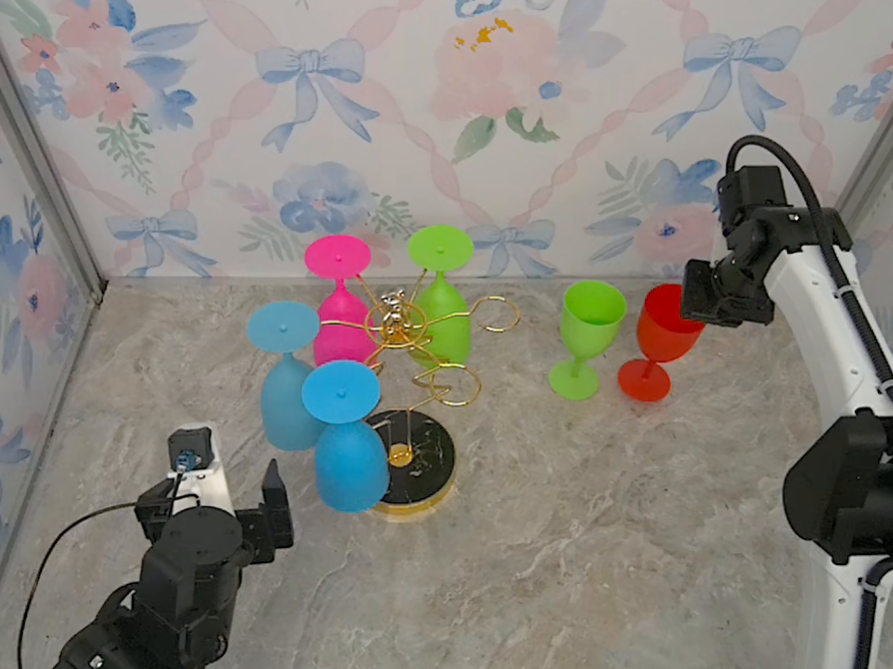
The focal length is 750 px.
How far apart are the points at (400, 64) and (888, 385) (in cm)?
68.9
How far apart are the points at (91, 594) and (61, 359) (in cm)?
43.3
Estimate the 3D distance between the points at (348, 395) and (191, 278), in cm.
65.0
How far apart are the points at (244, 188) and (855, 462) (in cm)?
88.5
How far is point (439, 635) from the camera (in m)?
0.874
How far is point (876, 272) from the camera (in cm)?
110.8
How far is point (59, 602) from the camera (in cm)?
89.9
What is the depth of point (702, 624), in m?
0.886
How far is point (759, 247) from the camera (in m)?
0.705
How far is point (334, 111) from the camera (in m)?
1.033
